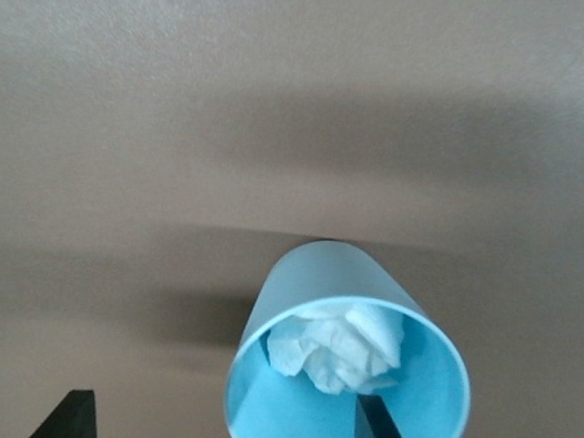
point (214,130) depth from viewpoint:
0.215m
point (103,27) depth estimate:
0.202m
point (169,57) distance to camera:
0.206m
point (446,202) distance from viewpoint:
0.227m
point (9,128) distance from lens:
0.212m
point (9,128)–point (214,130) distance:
0.091m
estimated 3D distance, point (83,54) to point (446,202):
0.169m
